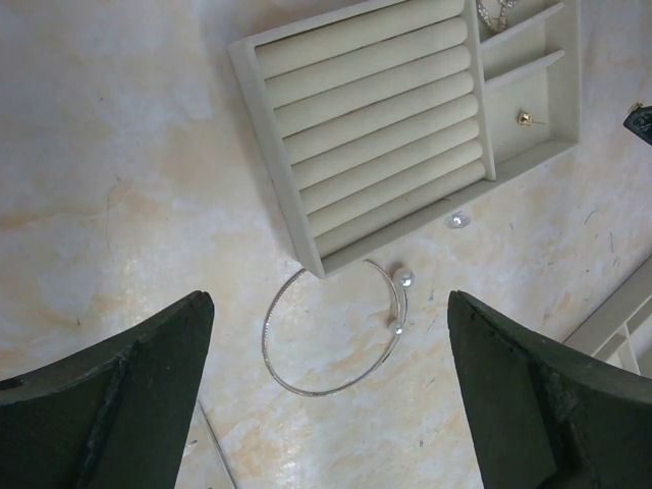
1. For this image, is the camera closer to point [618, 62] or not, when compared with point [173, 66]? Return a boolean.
false
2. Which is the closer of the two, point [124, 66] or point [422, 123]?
point [124, 66]
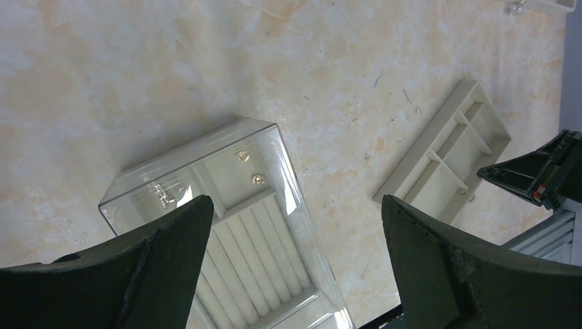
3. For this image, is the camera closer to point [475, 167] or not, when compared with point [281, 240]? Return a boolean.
false
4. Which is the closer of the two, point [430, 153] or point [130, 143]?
point [130, 143]
